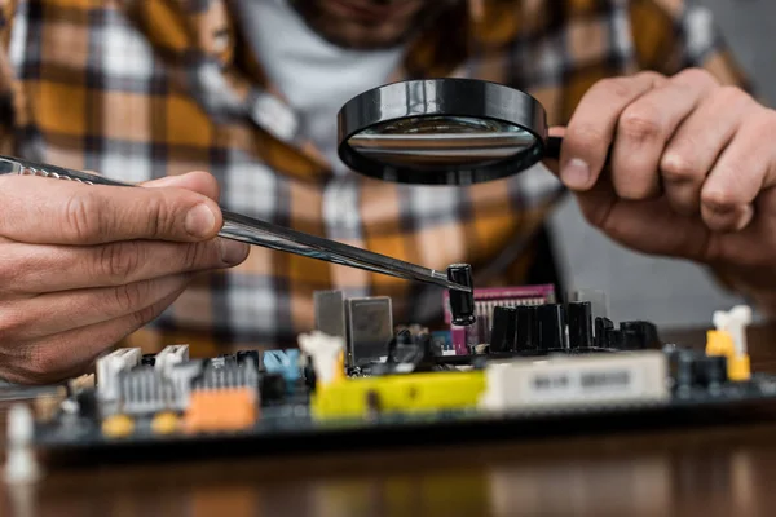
Which is nearer in depth, the magnifying glass or pixel (519,437)?
Pixel (519,437).
Give me the range from the camera to the magnifying glass lens.
Close to 0.402 m.
Give me the depth of the black capacitor at (462,296).
About 0.391 m from the camera.
how far away is pixel (78,348) from the camera in this shot
0.425 m.
Need depth of pixel (391,116) from the camera.
I'd say 0.369 m.
